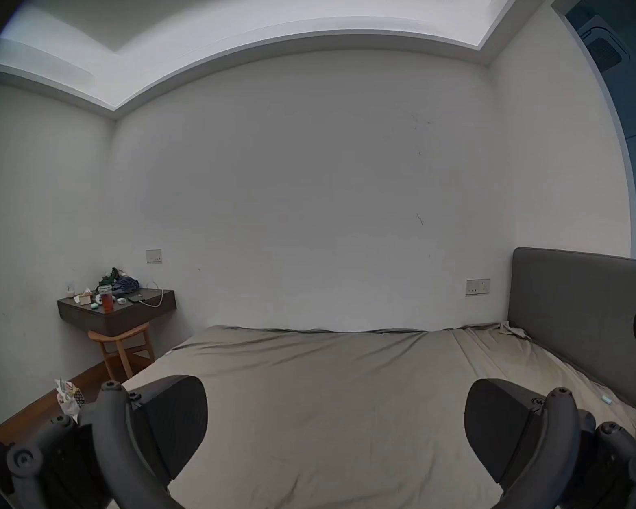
The extra depth of the surface at x=212, y=266 over the surface at x=443, y=418 is 33.9 in.
The depth at the surface at x=178, y=180 is 54.0 in.
The Euclidean distance from the surface at x=445, y=142 to the surface at x=394, y=73 measures 22.2 in.
The distance separating the surface at x=178, y=180 and the surface at x=443, y=418 is roughly 74.2 in.
